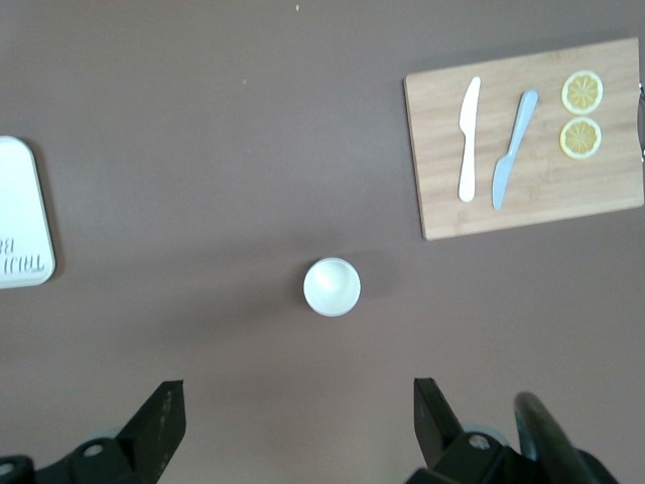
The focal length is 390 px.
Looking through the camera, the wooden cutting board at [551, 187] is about 23 inches away.
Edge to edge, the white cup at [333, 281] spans 3 inches.
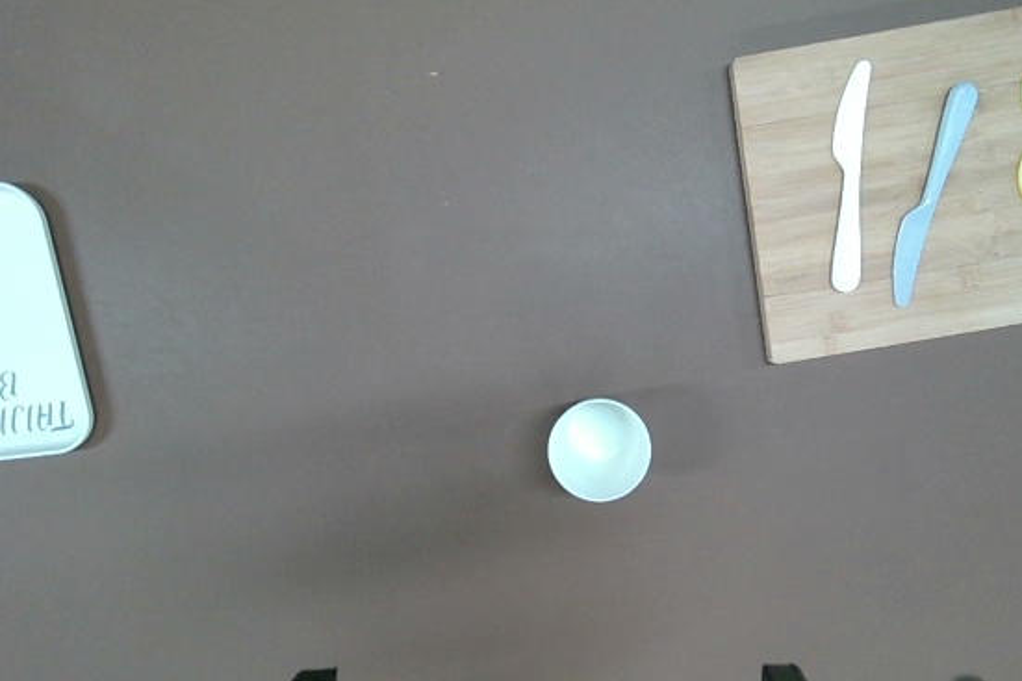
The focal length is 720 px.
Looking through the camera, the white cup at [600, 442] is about 23 inches away.
